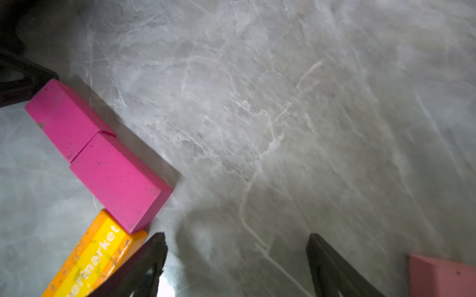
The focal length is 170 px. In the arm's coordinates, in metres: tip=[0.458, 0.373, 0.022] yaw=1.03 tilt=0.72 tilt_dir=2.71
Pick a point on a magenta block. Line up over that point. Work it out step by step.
Magenta block: at (115, 175)
Going straight down, the gripper lands at: (238, 239)
Error right in the picture ≈ -0.075 m
Error up in the picture ≈ 0.035 m
Picture right, in the arm's axes = (cos(yaw), sin(yaw)) = (cos(1.03), sin(1.03)) = (0.515, 0.857)
Picture up, in the arm's axes = (-sin(yaw), cos(yaw)) = (-0.857, 0.515)
Move = error right × picture right + error up × picture up = -0.075 × (0.515, 0.857) + 0.035 × (-0.857, 0.515) = (-0.069, -0.046) m
Goal = tip + move = (0.458, 0.373) + (-0.069, -0.046) = (0.389, 0.327) m
Length of the move = √((-0.069)² + (-0.046)²) = 0.083 m
Already lined up (within 0.02 m)? 0.083 ≥ 0.02, so no
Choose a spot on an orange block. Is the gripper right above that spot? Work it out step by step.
Orange block: at (94, 256)
Going straight down, the gripper lands at: (238, 239)
Error right in the picture ≈ -0.081 m
Error up in the picture ≈ -0.008 m
Picture right, in the arm's axes = (cos(yaw), sin(yaw)) = (cos(1.03), sin(1.03)) = (0.515, 0.857)
Picture up, in the arm's axes = (-sin(yaw), cos(yaw)) = (-0.857, 0.515)
Move = error right × picture right + error up × picture up = -0.081 × (0.515, 0.857) + (-0.008) × (-0.857, 0.515) = (-0.035, -0.074) m
Goal = tip + move = (0.458, 0.373) + (-0.035, -0.074) = (0.423, 0.299) m
Length of the move = √((-0.035)² + (-0.074)²) = 0.082 m
Lined up (within 0.02 m)? 0.082 ≥ 0.02, so no
